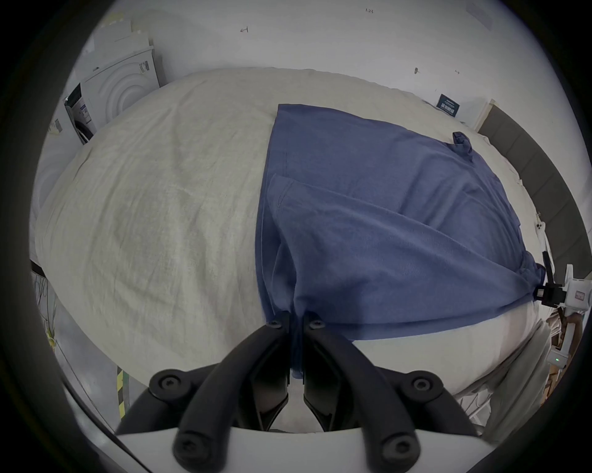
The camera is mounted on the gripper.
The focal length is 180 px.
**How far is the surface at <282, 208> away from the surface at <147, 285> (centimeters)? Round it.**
14 cm

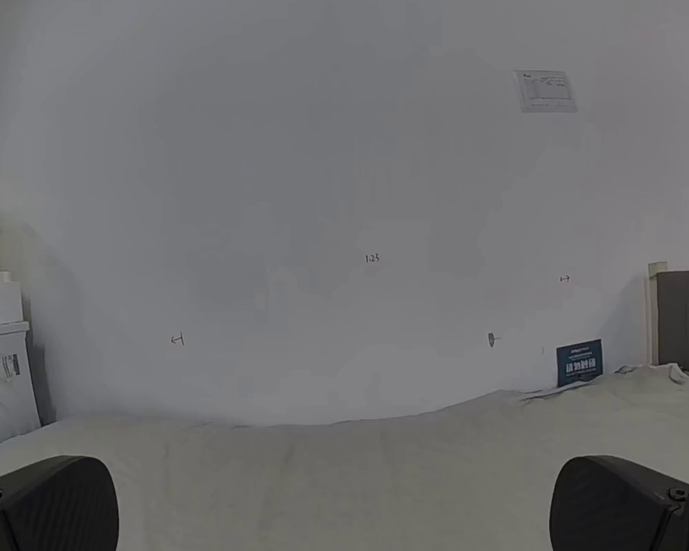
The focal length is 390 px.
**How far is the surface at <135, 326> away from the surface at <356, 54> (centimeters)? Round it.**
118 cm

